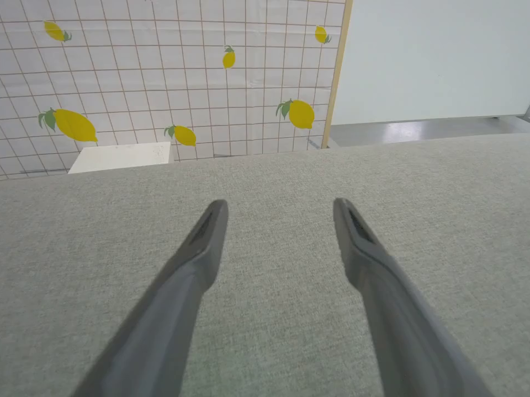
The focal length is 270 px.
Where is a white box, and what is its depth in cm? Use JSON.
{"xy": [122, 157], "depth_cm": 69.1}
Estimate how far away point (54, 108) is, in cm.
63.9
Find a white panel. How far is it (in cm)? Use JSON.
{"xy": [447, 55], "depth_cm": 100.0}
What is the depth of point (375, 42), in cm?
90.7
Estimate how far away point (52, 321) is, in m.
0.13
